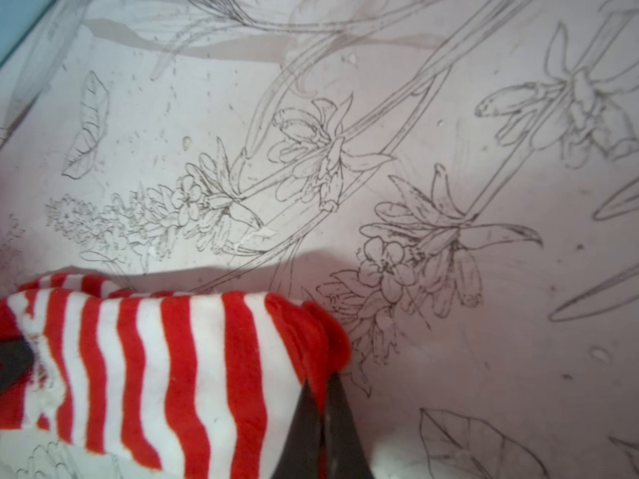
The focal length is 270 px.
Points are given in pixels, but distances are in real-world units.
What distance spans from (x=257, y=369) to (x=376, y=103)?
0.349ft

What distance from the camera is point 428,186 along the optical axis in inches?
3.61

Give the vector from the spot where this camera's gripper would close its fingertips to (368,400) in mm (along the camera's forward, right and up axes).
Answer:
(6, 17, -7)

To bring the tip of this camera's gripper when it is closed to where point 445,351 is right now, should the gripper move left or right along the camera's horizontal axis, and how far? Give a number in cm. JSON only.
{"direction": "right", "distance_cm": 4.2}

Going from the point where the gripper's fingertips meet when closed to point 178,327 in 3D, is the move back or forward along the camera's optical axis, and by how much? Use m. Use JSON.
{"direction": "forward", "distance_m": 0.026}

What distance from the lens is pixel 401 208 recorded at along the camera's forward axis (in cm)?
9.5

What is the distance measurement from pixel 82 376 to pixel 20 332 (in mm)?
71

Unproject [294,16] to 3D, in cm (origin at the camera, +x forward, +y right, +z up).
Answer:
(10.9, -1.0, 8.5)

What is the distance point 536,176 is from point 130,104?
7.56 inches

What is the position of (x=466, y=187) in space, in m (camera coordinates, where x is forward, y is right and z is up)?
(0.087, 0.048, 0.016)

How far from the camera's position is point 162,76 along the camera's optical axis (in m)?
0.140

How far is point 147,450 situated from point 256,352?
0.084m

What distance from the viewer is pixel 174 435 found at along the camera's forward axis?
12.8 centimetres

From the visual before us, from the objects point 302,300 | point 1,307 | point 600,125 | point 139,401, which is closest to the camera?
point 600,125

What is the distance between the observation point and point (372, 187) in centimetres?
9.9

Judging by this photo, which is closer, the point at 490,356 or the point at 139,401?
the point at 490,356

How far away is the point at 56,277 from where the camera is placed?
173 millimetres

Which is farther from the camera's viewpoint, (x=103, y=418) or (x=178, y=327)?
(x=103, y=418)

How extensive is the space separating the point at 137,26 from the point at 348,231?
0.526ft

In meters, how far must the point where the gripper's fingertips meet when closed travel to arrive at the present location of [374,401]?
0.021

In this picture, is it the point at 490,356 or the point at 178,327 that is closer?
the point at 490,356

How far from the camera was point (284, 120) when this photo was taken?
0.113m

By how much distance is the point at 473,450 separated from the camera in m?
0.089

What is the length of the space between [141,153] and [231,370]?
118mm

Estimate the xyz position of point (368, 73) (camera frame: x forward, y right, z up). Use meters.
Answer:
(0.098, 0.018, 0.057)

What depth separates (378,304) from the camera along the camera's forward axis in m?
0.100

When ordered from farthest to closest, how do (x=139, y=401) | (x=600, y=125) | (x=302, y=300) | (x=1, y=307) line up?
(x=1, y=307) → (x=139, y=401) → (x=302, y=300) → (x=600, y=125)
